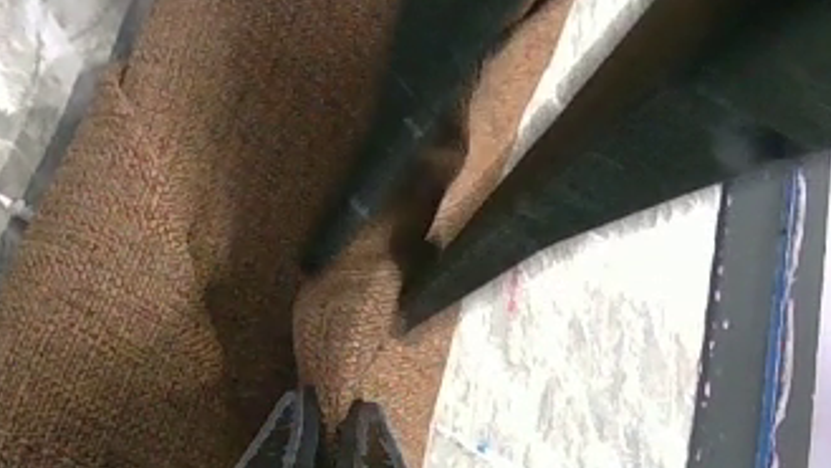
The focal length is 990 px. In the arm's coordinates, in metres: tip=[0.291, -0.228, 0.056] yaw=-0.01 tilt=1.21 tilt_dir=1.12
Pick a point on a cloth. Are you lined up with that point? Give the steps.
Cloth: at (155, 320)
Spot straight below the gripper: (232, 424)
Offset right in the image ≈ -0.015 m
Offset up in the image ≈ 0.016 m
Image right, in the arm's axes = (cos(yaw), sin(yaw)) = (cos(-0.01), sin(-0.01)) = (1.000, -0.010)
Image up, in the arm's axes = (-sin(yaw), cos(yaw)) = (0.010, 1.000)
Move = offset right × image right + offset up × image up = -0.015 × (1.000, -0.010) + 0.016 × (0.010, 1.000) = (-0.015, 0.016) m
New position = tip + move = (0.291, -0.228) + (-0.015, 0.016) = (0.276, -0.212) m
Length of the move = √((-0.015)² + 0.016²) = 0.022 m
Lined up (within 0.02 m)? 0.022 ≥ 0.02, so no
